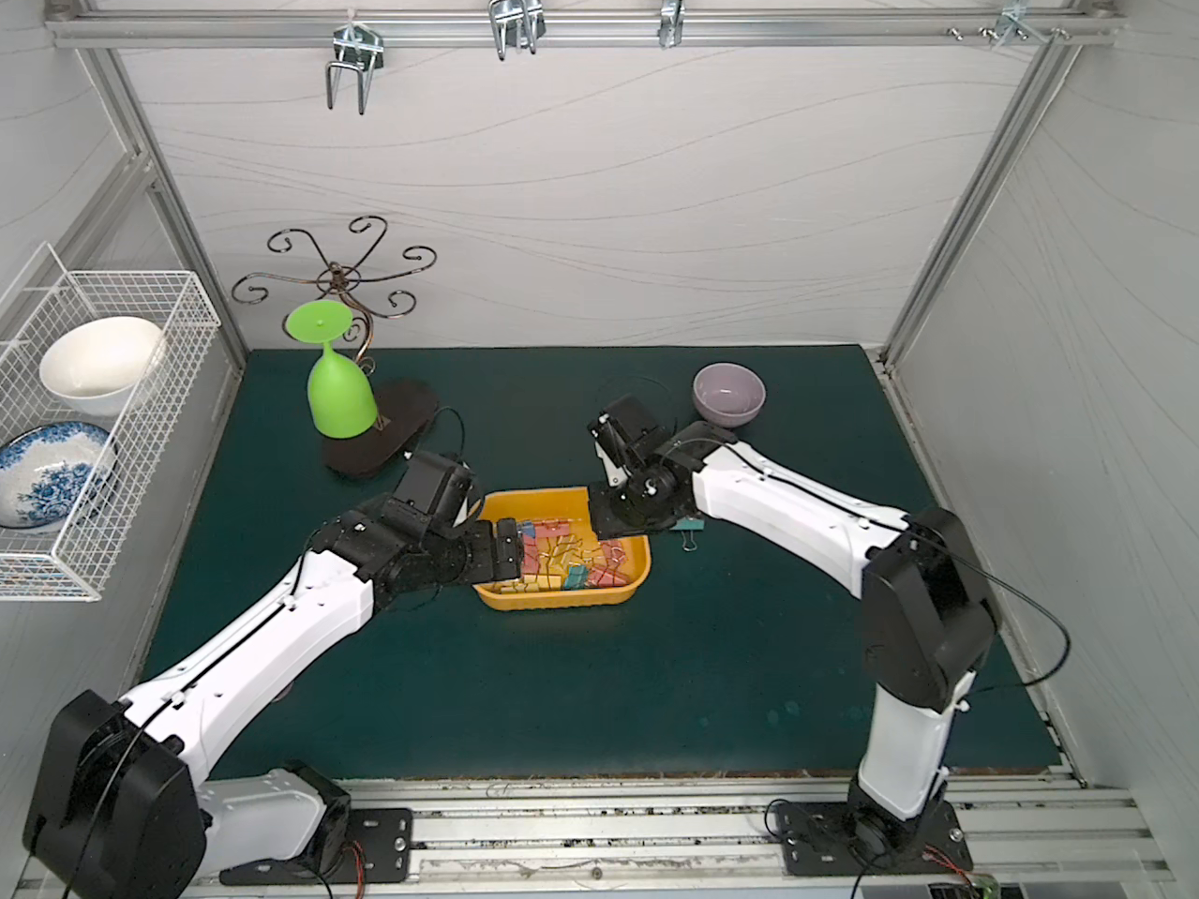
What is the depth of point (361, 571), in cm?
54.8
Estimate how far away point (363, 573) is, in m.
0.55
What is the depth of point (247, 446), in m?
1.10
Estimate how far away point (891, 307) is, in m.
1.22
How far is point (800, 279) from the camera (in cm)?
116.1
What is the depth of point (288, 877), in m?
0.72
